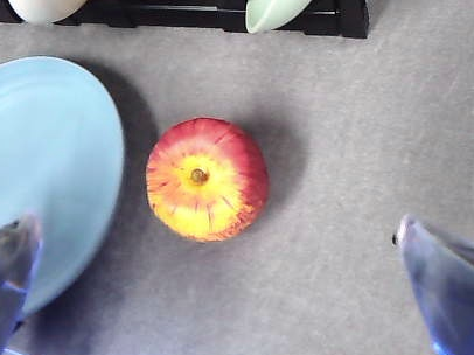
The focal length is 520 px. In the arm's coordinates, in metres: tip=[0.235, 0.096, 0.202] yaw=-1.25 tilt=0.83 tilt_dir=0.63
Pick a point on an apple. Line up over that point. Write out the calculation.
Apple: pixel (208, 181)
Where the gripper would land: (326, 302)
Offset right in the image: about -0.053 m
Offset up in the image: about 0.058 m
Image right, in the arm's axes = (cos(yaw), sin(yaw)) = (cos(-1.25), sin(-1.25)) = (0.315, -0.949)
Image up, in the arm's axes = (-sin(yaw), cos(yaw)) = (0.949, 0.315)
Move = offset right * image right + offset up * image up = -0.053 * (0.315, -0.949) + 0.058 * (0.949, 0.315) = (0.038, 0.069) m
Goal = tip + move = (0.235, 0.096) + (0.038, 0.069) = (0.273, 0.165) m
Distance to move = sqrt(0.038^2 + 0.069^2) = 0.079 m
Lined up before the move (within 0.02 m)? 0.079 >= 0.02, so no
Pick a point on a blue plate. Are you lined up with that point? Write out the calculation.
Blue plate: pixel (26, 140)
Where the gripper would land: (326, 302)
Offset right in the image: about -0.225 m
Offset up in the image: about 0.125 m
Image right, in the arm's axes = (cos(yaw), sin(yaw)) = (cos(-1.25), sin(-1.25)) = (0.315, -0.949)
Image up, in the arm's axes = (-sin(yaw), cos(yaw)) = (0.949, 0.315)
Move = offset right * image right + offset up * image up = -0.225 * (0.315, -0.949) + 0.125 * (0.949, 0.315) = (0.048, 0.253) m
Goal = tip + move = (0.235, 0.096) + (0.048, 0.253) = (0.283, 0.349) m
Distance to move = sqrt(0.048^2 + 0.253^2) = 0.258 m
Lined up (within 0.02 m)? 0.258 >= 0.02, so no
